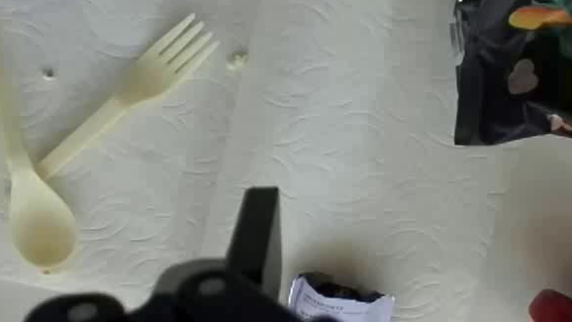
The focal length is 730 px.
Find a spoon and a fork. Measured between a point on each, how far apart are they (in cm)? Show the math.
Spoon: at (44, 226), depth ≈ 40.1 cm
Fork: at (180, 51), depth ≈ 39.1 cm
Difference in the image plane ≈ 12.3 cm
Depth difference = 40.1 - 39.1 = 1.0 cm
Straight-line distance = √(difference in the image plane² + depth difference²) = √(12.3² + 1.0²) = 12.3 cm
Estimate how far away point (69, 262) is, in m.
0.411
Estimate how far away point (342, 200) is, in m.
0.409
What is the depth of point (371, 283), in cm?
41.9
